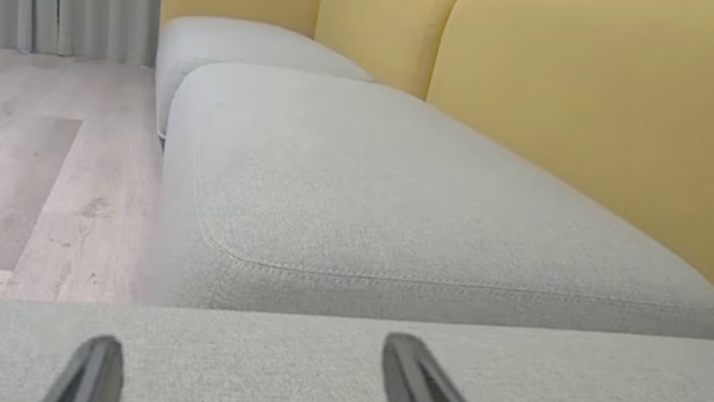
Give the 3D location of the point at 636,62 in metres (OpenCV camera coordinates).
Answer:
(0.380, -0.185, 1.008)

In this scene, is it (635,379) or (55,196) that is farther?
(55,196)

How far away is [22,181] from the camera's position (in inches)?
59.23

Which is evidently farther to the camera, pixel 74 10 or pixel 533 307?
pixel 74 10

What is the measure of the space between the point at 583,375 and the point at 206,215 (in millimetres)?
373

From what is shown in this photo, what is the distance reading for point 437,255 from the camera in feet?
1.979

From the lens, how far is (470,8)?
153.5 cm

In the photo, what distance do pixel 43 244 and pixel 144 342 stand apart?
3.368 ft

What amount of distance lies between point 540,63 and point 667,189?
40.3 centimetres

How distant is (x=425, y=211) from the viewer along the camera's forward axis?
0.664 m

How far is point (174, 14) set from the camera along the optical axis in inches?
106.39

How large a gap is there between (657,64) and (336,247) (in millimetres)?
607

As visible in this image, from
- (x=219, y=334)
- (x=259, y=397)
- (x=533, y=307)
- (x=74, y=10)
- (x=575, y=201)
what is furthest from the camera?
(x=74, y=10)

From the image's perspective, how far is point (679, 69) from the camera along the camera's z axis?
0.927 m

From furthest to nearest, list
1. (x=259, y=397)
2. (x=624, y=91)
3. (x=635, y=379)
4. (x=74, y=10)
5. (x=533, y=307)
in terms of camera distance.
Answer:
(x=74, y=10) → (x=624, y=91) → (x=533, y=307) → (x=635, y=379) → (x=259, y=397)

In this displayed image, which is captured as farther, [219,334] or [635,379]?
[635,379]

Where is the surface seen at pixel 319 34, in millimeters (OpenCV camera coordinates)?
(-156, -637, 2662)

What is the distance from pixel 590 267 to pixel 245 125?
1.515 feet

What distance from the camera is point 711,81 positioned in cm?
87.5

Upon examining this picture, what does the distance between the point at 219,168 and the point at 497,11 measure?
0.870 metres

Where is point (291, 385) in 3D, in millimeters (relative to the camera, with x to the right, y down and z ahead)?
(-30, 85, 294)

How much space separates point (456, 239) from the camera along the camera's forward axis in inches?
24.80

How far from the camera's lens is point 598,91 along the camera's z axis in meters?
1.068
